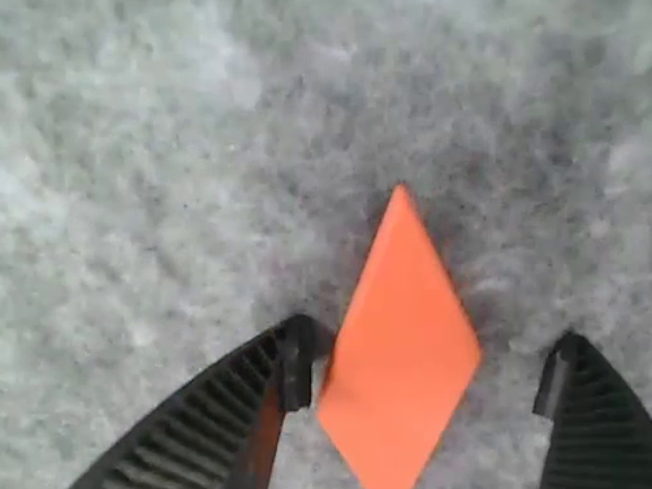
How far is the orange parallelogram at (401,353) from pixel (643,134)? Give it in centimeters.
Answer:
About 6 centimeters.
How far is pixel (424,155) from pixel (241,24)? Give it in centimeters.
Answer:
About 4 centimeters.
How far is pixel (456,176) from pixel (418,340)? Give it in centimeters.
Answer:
About 3 centimeters.
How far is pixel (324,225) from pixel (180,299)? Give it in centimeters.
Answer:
About 3 centimeters.
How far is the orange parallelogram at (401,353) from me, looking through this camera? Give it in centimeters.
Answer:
Depth: 11 centimeters.
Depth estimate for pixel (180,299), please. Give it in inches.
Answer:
4 inches or so.
